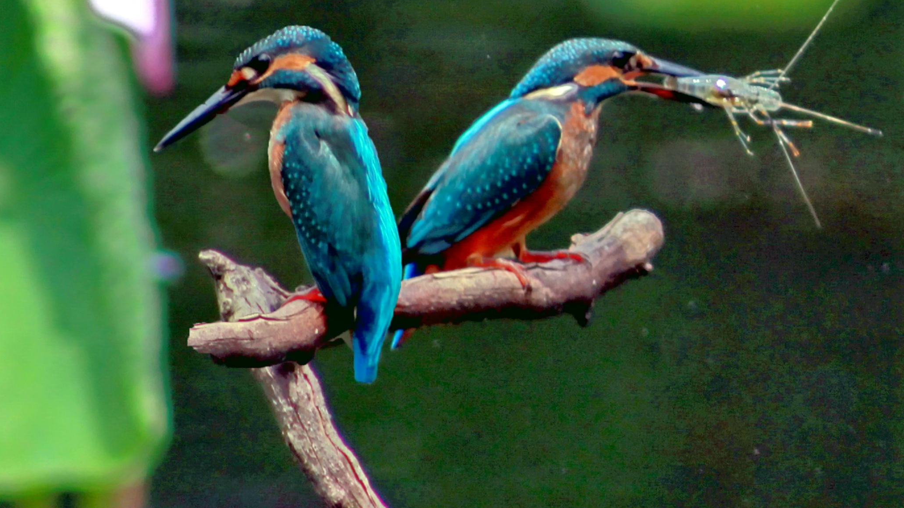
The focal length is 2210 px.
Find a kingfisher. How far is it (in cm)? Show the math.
Location: (323, 177)
Edge pixels: (272, 34), (375, 377)
Span in the image = sqrt((375 - 272)^2 + (377 - 34)^2) = 358 px
Actual span: about 12.9 cm
Depth = focal length * actual span / span in the image = 2210 * 12.9 / 358 = 79.6 cm
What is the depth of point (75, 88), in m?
0.64
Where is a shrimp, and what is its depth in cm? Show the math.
Location: (766, 100)
Edge pixels: (660, 83), (880, 132)
Span in the image = sqrt((880 - 660)^2 + (132 - 83)^2) = 225 px
Actual span: about 9.1 cm
Depth = focal length * actual span / span in the image = 2210 * 9.1 / 225 = 89.4 cm
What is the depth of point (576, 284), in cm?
86.9
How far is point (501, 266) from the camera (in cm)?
83.6
